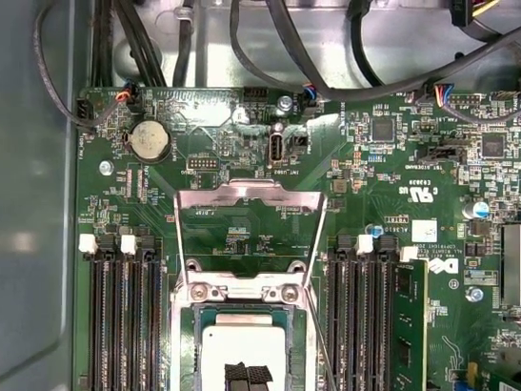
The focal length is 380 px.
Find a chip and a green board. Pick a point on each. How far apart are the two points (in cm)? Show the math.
Chip: pixel (493, 142), depth ≈ 19.6 cm
Green board: pixel (358, 153), depth ≈ 19.8 cm
Gap in the image plane ≈ 7.1 cm
Depth gap = 19.8 - 19.6 = 0.2 cm
Distance = √(gap in the image plane² + depth gap²) = √(7.1² + 0.2²) = 7.1 cm
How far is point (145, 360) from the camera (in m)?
0.20
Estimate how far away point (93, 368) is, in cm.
19.6
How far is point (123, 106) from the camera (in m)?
0.20
